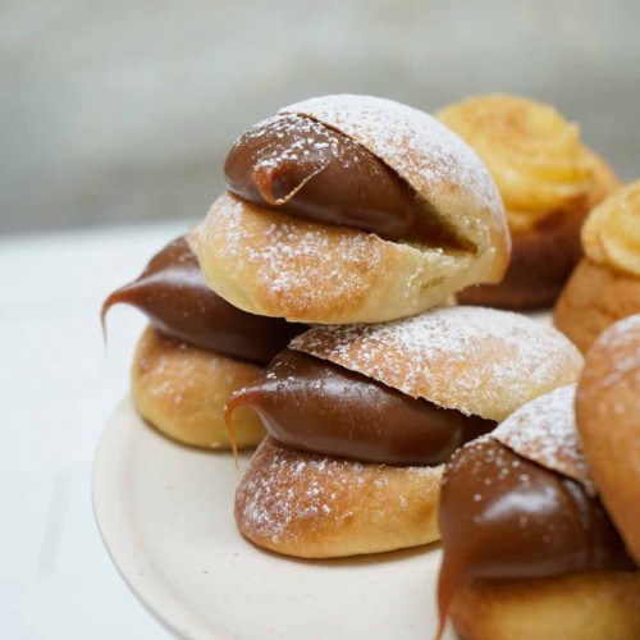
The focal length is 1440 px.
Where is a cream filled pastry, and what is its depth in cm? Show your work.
Position in the image: (382, 423)
Opposite edges: (236, 517), (538, 323)
Apparent size = √((538 - 236)² + (517 - 323)²) = 359 px
Actual size ≈ 8.2 cm
Distance from the camera = focal length × actual size / apparent size = 1440 × 8.2 / 359 = 32.9 cm
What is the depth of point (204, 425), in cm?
37.2
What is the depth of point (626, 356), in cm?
27.6
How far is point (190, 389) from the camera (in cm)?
37.2
